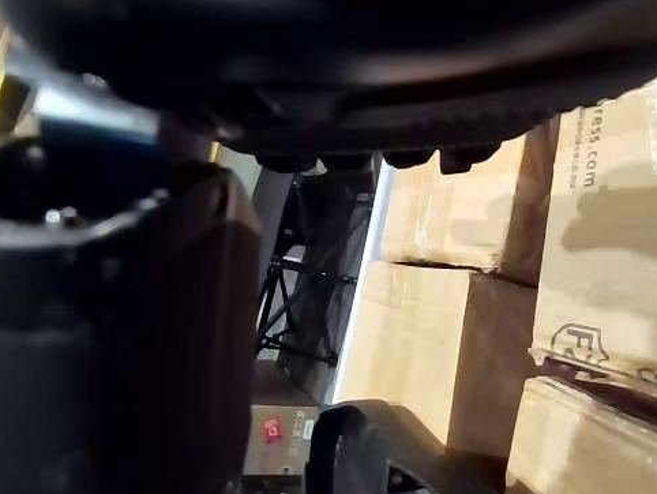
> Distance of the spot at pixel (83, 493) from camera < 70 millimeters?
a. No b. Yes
b
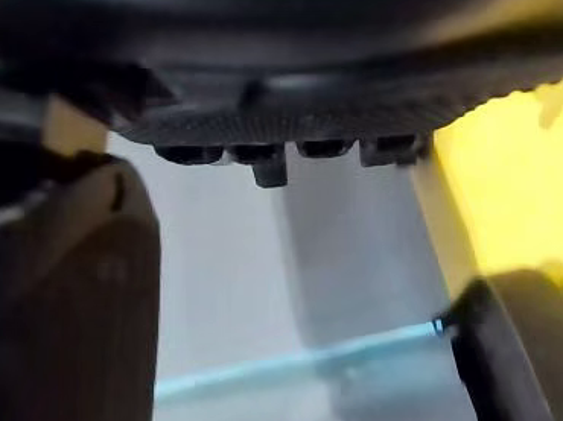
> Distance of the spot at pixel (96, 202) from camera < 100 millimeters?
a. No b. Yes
b
